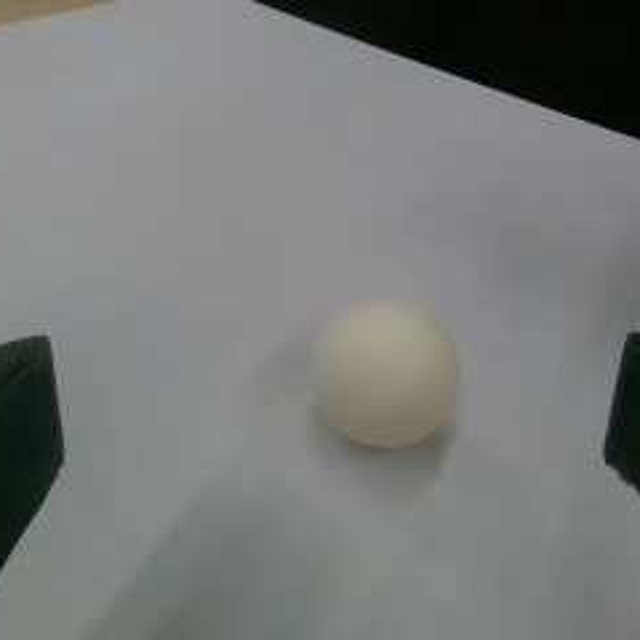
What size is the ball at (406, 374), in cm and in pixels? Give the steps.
Actual size: about 3.9 cm
Endpoints: (310, 374), (460, 374)
Size in the image = 460 - 310 = 150 px
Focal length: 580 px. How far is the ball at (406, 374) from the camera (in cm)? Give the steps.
Depth = focal length * actual size / size in the image = 580 * 3.9 / 150 = 15.1 cm
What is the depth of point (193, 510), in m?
0.146
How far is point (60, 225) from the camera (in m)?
0.220
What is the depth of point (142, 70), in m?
0.327
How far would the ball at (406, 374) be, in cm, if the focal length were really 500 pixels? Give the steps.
Depth = focal length * actual size / size in the image = 500 * 3.9 / 150 = 13.0 cm
